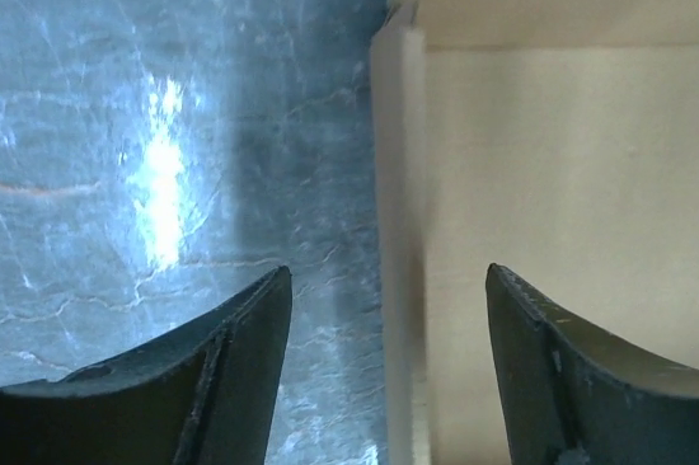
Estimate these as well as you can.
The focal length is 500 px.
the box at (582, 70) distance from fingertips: 10.7 centimeters
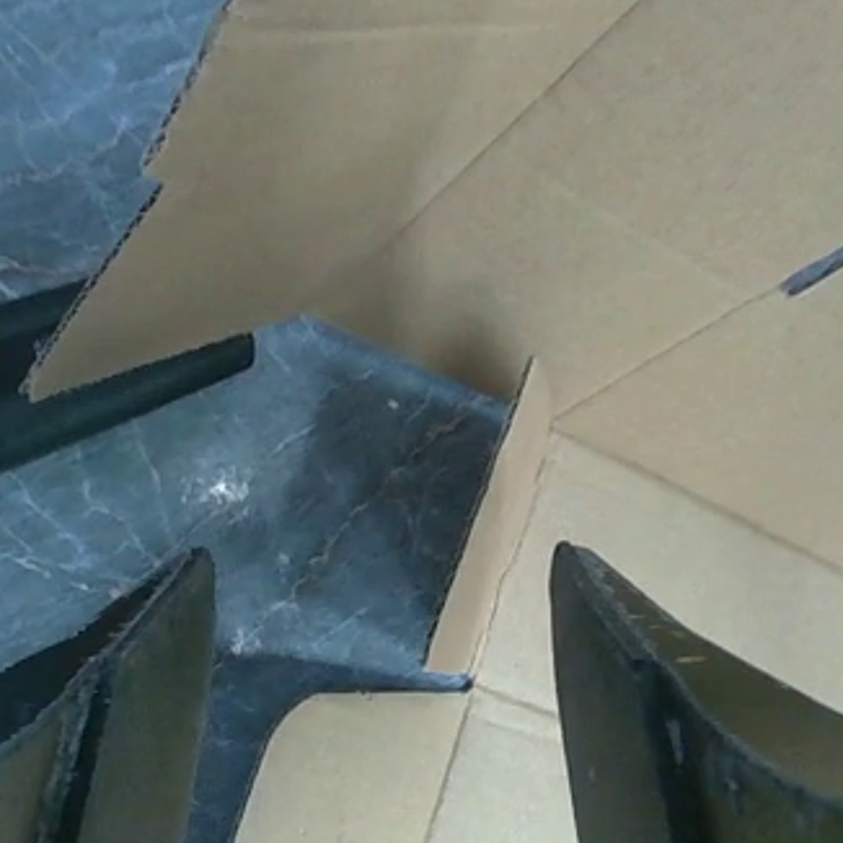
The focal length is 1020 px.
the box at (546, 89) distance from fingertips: 7.3 centimeters
